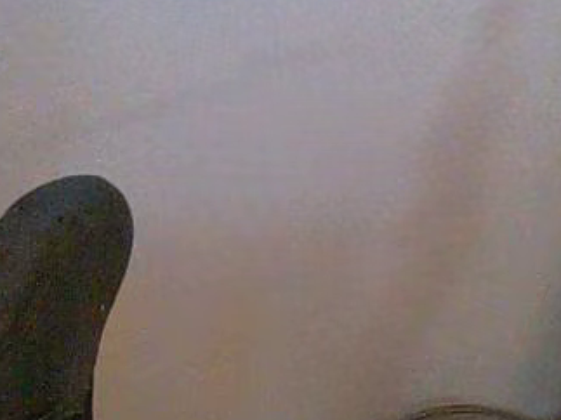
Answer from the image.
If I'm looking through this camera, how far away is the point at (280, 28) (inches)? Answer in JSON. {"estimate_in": 15}
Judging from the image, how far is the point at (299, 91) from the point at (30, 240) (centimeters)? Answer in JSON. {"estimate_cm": 34}
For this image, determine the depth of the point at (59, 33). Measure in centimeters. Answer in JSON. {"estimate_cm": 33}
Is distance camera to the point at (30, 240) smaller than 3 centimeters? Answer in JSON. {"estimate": false}
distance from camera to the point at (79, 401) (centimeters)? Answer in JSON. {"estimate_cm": 8}
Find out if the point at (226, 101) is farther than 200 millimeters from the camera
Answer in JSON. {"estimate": true}
